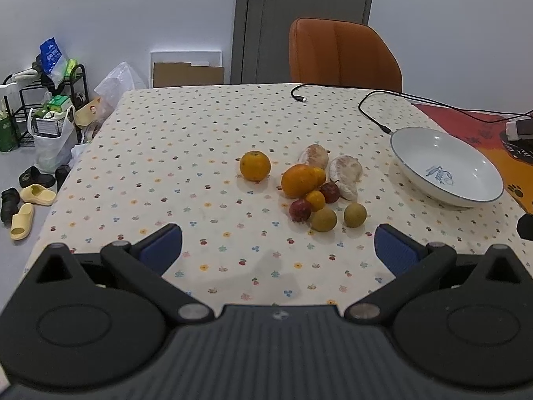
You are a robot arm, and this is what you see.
(1) Toward the white plate located at [451, 172]: must the orange located at [255, 166] shift left or right in the frame? Answer in JSON.
Solution: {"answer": "right"}
(2) State whether the white plate located at [451, 172] lies to the right or left of the yellow-green round fruit located at [356, 214] as seen in the image. Answer in JSON.
Solution: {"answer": "right"}
(3) So the gripper opens to 0.059 m. Is the orange located at [255, 166] too wide for it? Answer in JSON.
Solution: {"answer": false}
